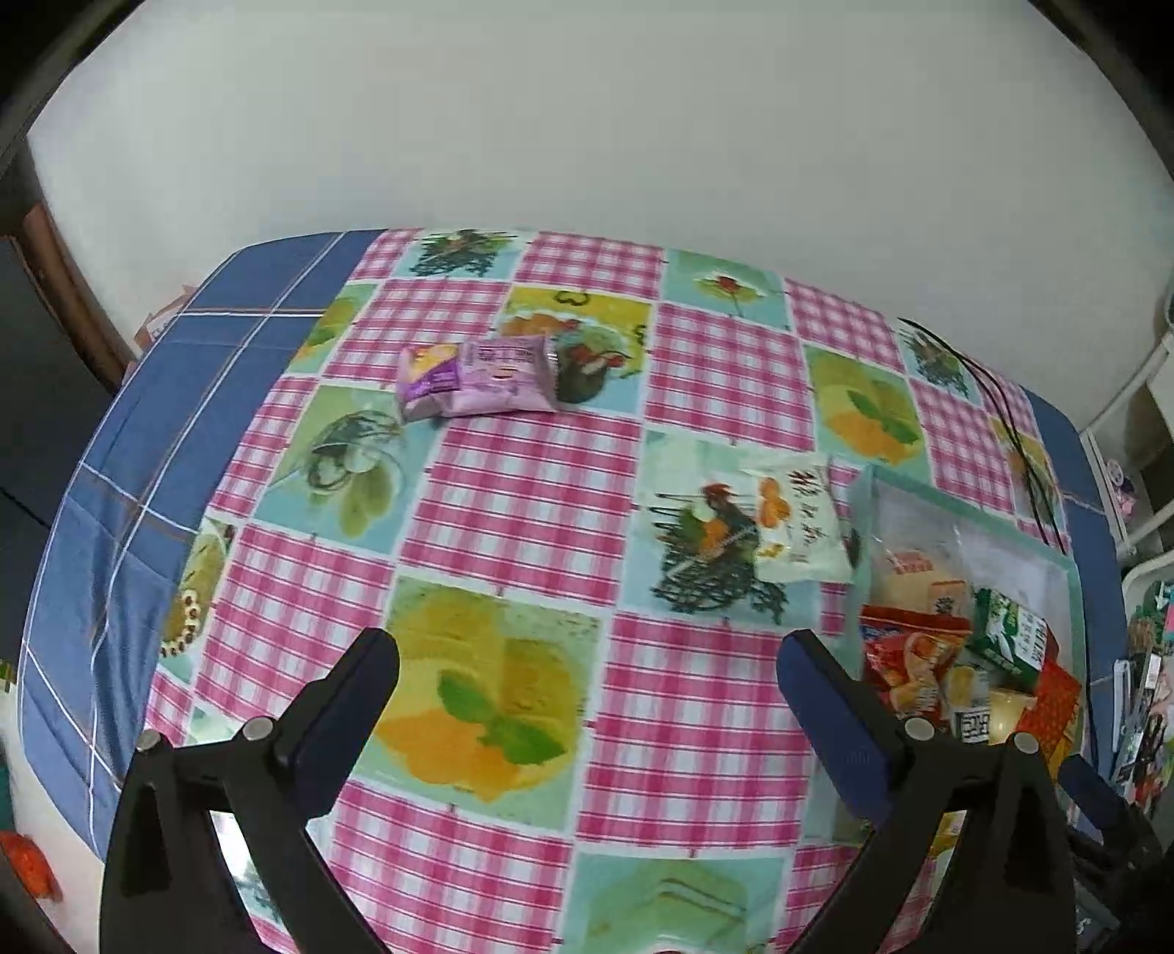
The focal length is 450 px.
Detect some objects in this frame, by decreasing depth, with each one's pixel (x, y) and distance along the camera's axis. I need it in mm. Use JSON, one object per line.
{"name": "purple snack package", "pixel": [496, 375], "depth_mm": 256}
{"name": "white snack packet", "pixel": [797, 518], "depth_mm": 240}
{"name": "red snack bag", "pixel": [908, 653], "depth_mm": 168}

